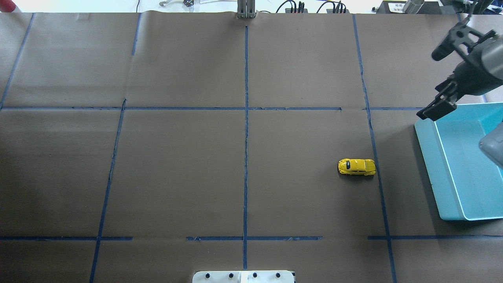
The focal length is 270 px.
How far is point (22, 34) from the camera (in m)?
0.99
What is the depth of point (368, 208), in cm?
78.8
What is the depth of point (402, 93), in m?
0.93
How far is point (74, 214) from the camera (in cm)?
77.2
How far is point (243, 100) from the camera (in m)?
0.91
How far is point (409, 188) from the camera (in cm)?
81.0
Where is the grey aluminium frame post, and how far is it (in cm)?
(246, 9), 99.1 cm
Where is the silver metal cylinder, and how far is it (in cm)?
(410, 6), 107.7 cm
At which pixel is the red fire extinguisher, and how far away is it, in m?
(6, 6), 1.141 m
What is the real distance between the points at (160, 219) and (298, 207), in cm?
39.2
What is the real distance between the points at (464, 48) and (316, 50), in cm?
54.0
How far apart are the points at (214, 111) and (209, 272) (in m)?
0.47
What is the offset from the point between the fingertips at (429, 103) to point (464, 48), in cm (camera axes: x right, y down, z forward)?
-3.9, -7.6, -15.7
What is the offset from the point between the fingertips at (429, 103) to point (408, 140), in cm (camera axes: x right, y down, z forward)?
7.3, 8.6, 21.7
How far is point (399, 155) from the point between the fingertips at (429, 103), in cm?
24.6
